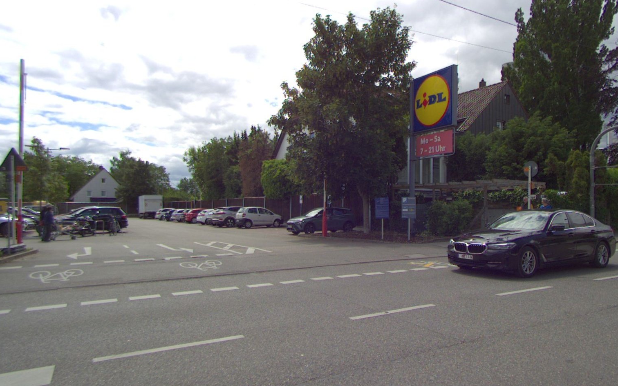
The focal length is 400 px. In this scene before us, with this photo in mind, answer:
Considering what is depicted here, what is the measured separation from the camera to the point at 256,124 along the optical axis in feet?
143

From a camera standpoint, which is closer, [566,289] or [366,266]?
[566,289]

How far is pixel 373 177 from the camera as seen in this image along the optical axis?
1918 cm

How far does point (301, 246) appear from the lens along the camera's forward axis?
45.2 ft

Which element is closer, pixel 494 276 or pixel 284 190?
pixel 494 276

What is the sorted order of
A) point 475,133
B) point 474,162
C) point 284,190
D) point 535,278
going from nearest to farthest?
point 535,278 < point 474,162 < point 475,133 < point 284,190

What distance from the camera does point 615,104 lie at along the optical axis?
42014mm

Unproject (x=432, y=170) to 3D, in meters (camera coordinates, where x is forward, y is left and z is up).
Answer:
(31.43, -9.74, 1.69)

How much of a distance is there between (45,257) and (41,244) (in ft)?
21.1

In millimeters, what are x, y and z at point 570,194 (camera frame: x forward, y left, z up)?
(20710, -13739, -69)

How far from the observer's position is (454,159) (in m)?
29.2

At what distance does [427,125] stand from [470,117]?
1539 centimetres

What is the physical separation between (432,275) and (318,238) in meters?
9.37

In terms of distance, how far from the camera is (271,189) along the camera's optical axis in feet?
109

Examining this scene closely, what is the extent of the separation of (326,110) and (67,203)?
72.8 m

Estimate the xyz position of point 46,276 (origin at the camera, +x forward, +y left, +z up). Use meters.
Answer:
(8.66, 5.53, -1.69)

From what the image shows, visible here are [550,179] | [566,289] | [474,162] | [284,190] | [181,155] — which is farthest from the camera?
[181,155]

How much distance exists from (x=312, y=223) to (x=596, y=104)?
42.2 metres

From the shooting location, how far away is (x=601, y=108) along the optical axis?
130ft

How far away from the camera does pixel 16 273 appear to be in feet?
29.0

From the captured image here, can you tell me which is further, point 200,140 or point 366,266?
point 200,140

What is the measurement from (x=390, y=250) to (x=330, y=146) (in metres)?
6.52

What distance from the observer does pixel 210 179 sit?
46.1m
